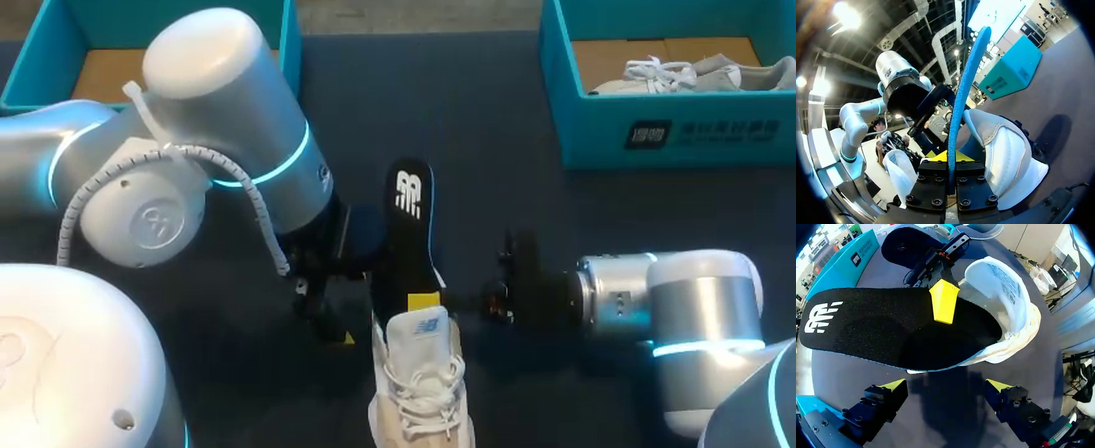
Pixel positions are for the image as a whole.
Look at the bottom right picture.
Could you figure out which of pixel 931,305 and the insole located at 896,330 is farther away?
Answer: Pixel 931,305
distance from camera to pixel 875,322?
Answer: 6.3 cm
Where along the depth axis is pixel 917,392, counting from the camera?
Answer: 17.1 cm
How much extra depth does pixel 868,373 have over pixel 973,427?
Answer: 3.1 cm
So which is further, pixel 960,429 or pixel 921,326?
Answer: Pixel 960,429
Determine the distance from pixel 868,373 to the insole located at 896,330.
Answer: 18.8 cm
